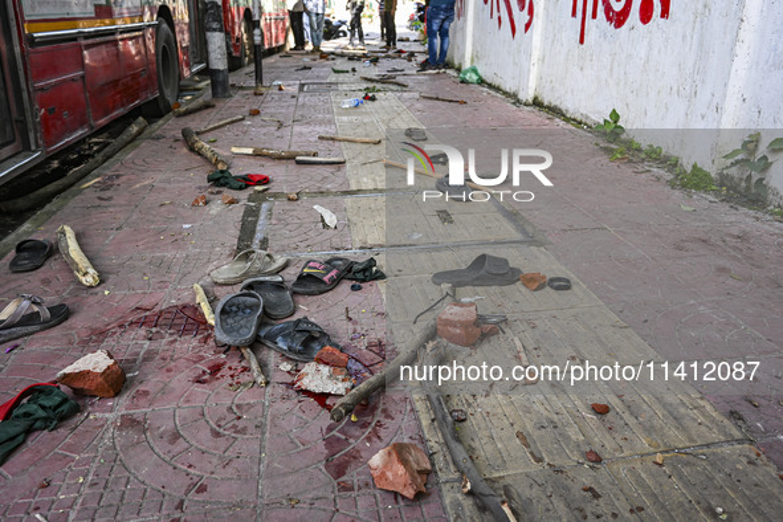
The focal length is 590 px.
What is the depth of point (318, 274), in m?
3.596
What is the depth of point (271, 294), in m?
3.455
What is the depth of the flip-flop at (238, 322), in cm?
314.3
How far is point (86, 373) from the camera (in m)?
2.609
